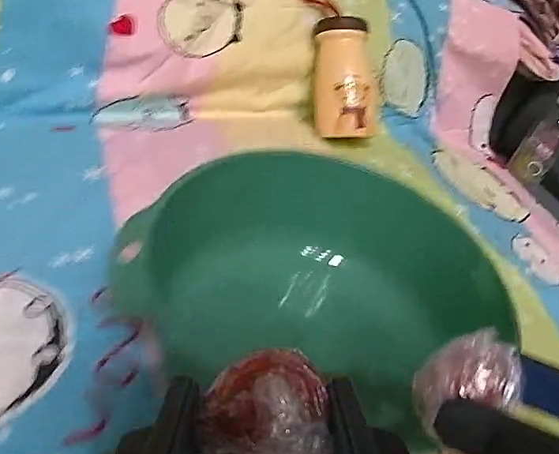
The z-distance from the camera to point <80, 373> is 9.4 inches.
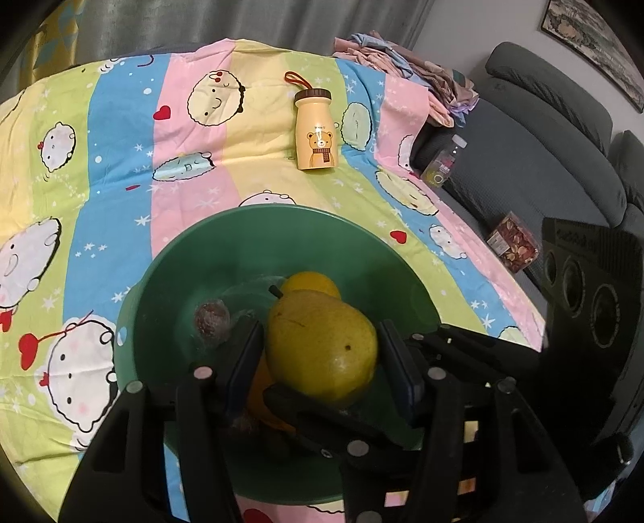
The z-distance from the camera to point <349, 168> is 17.8 inches.
